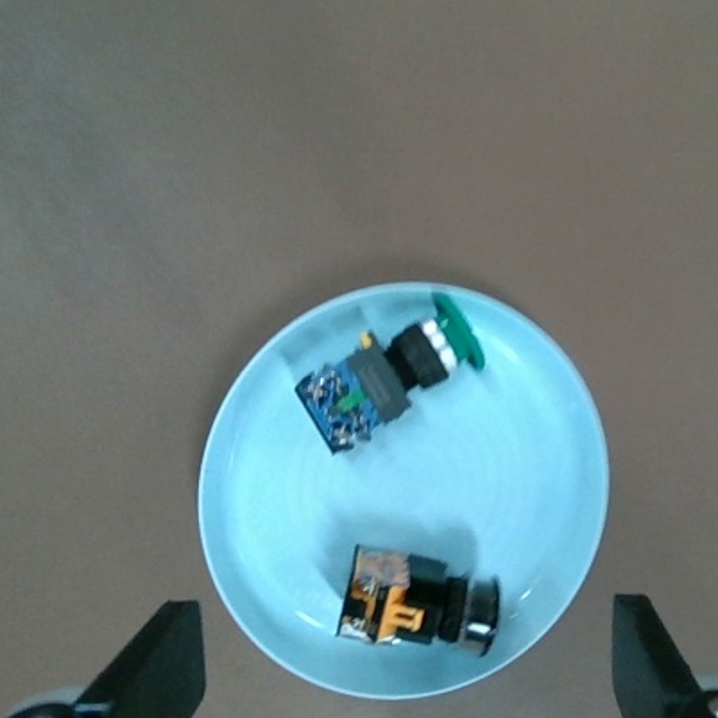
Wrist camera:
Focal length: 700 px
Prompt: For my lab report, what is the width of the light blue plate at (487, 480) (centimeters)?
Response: 18.6 centimeters, roughly.

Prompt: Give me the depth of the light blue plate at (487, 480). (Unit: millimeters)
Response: Its depth is about 335 millimeters.

